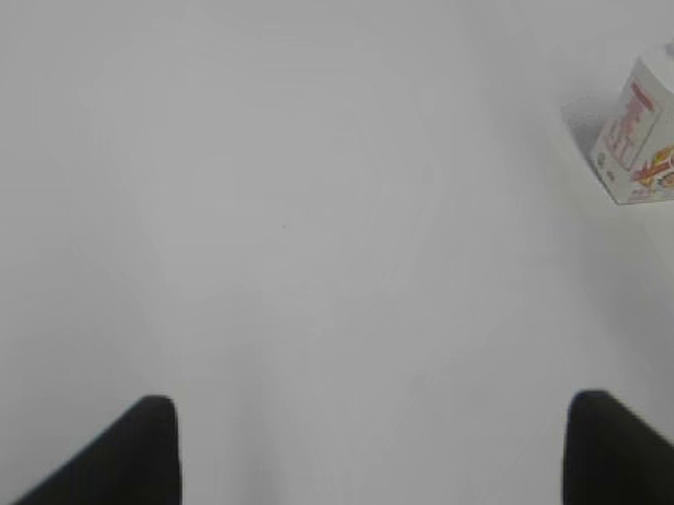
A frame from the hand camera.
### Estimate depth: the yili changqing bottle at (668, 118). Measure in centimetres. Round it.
42

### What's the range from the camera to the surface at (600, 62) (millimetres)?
573

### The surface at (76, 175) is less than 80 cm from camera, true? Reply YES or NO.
YES

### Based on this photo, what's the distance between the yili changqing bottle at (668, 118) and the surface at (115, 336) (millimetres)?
330

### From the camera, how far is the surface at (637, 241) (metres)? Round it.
0.45

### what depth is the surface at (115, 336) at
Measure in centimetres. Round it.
38

